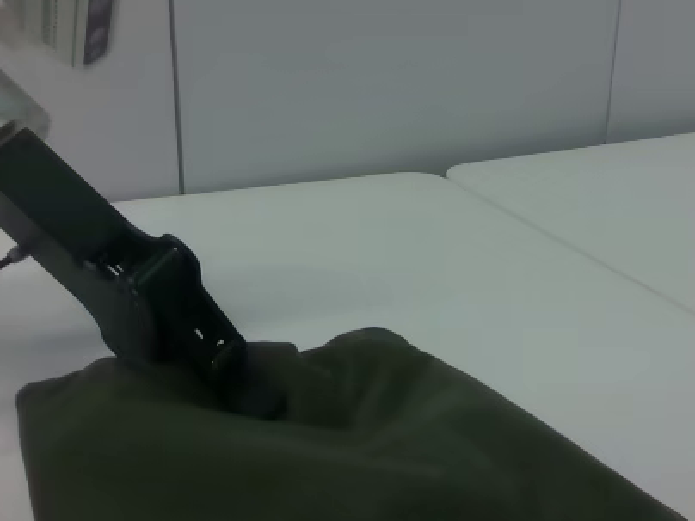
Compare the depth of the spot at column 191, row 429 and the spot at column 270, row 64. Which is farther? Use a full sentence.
Of the spot at column 191, row 429 and the spot at column 270, row 64, the one sitting further away is the spot at column 270, row 64.
